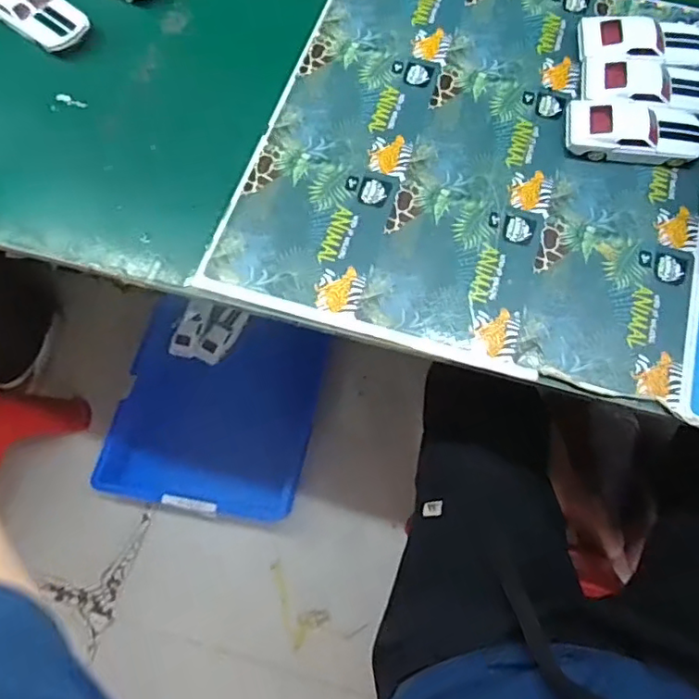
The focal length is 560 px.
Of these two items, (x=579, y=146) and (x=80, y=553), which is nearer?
(x=579, y=146)

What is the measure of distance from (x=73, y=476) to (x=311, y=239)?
0.972 m

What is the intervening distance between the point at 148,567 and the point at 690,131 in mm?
1199

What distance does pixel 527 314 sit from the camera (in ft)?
1.553

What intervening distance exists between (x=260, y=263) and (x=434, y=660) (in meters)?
0.415

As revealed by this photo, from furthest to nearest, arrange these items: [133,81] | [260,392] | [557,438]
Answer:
[260,392] > [557,438] > [133,81]

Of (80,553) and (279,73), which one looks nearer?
(279,73)

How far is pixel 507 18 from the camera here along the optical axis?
54.9 cm

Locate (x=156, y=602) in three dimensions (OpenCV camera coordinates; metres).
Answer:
(-0.340, 0.452, 1.219)

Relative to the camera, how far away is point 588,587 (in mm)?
628

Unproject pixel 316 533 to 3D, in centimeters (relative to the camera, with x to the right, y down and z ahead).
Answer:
(-4.8, 33.8, 117.5)

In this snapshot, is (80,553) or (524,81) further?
(80,553)

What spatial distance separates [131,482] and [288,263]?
34.77 inches

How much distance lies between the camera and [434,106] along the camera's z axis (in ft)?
1.760

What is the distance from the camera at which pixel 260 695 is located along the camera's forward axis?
1137 millimetres

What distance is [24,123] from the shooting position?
0.590m

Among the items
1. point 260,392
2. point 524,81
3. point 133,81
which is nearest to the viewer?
point 524,81

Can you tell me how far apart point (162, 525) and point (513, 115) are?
1.049 meters

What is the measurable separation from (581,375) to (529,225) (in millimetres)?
145

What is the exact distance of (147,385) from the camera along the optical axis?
1.275 metres

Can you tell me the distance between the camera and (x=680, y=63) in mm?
484

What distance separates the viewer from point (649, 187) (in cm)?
48.4

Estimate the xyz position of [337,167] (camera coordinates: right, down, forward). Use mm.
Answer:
(-9, -180, 534)
